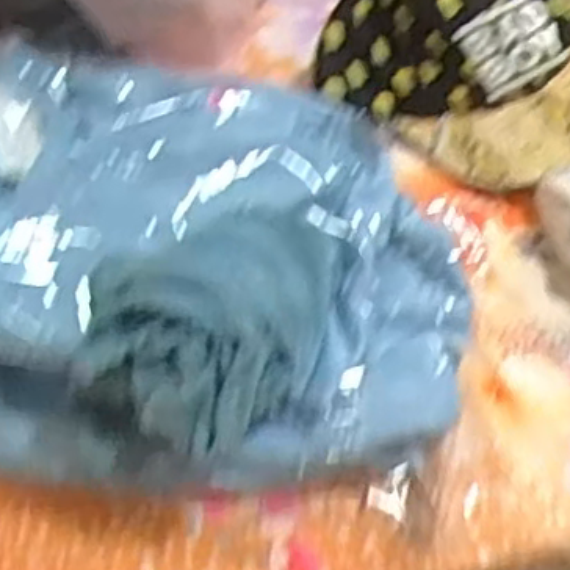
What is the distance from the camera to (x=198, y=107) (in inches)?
26.18

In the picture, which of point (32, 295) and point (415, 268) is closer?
point (32, 295)

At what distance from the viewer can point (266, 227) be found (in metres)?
0.613

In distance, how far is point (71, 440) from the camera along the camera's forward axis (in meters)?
0.537

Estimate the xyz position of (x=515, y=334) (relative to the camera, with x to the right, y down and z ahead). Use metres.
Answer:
(0.151, 0.032, 0.652)

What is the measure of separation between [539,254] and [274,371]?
0.248 meters

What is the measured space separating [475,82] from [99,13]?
29.2 centimetres

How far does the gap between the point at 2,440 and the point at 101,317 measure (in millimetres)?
90

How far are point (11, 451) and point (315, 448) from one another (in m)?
0.168

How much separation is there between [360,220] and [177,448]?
0.657 ft

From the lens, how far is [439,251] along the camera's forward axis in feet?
2.180

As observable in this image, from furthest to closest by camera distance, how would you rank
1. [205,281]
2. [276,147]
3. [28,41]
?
1. [28,41]
2. [276,147]
3. [205,281]

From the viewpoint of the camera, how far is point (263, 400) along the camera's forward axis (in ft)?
1.848

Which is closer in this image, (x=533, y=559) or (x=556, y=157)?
(x=533, y=559)

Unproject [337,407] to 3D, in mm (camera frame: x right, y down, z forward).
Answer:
(30, 70, 575)

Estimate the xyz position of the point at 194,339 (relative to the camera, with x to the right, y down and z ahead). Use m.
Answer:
(-0.048, 0.028, 0.533)

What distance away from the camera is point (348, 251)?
63.4 centimetres

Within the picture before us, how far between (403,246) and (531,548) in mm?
203

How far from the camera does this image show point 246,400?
54.9 cm

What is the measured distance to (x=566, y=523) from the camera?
1.902ft

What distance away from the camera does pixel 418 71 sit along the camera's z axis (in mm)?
773

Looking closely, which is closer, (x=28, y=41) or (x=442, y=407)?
(x=442, y=407)

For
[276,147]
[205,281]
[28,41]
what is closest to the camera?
[205,281]
